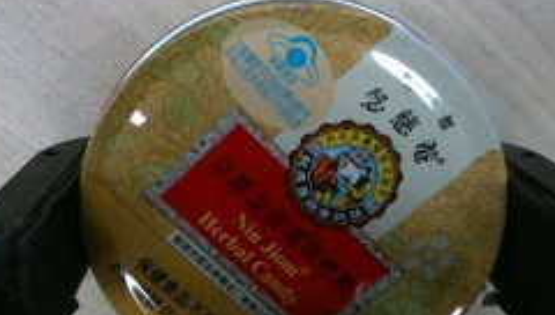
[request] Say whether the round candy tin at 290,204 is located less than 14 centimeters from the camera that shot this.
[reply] Yes.
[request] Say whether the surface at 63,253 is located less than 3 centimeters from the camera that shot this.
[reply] No.
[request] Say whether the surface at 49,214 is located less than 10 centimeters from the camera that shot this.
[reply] Yes.
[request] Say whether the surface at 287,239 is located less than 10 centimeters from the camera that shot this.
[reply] Yes.
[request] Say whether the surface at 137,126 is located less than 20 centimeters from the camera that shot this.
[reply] Yes.
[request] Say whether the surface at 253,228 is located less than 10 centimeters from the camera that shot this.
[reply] Yes.
